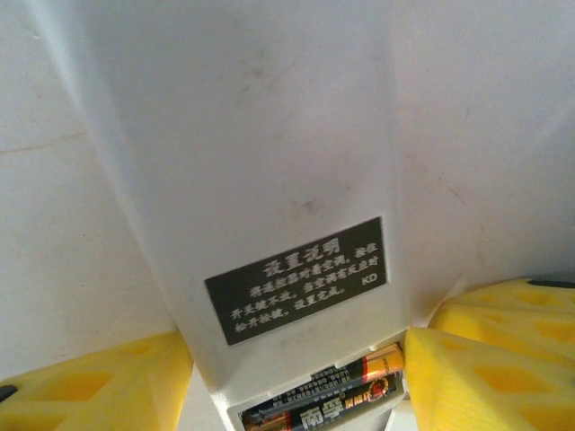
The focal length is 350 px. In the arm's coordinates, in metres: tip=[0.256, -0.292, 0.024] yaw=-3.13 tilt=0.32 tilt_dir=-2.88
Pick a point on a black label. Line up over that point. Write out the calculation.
Black label: at (280, 289)
Where the gripper would land: (293, 346)
Offset right in the picture ≈ -0.007 m
Offset up in the picture ≈ 0.027 m
Picture right, in the arm's axes = (cos(yaw), sin(yaw)) = (cos(-3.13), sin(-3.13)) = (-1.000, -0.012)
Picture up, in the arm's axes = (-sin(yaw), cos(yaw)) = (0.012, -1.000)
Move = offset right · picture right + offset up · picture up = -0.007 · (-1.000, -0.012) + 0.027 · (0.012, -1.000) = (0.007, -0.027) m
Target = tip + move = (0.256, -0.292) + (0.007, -0.027) = (0.263, -0.319) m
Length of the move = √(0.007² + (-0.027)²) = 0.028 m
Lined up before moving (within 0.02 m)? 0.028 ≥ 0.02, so no
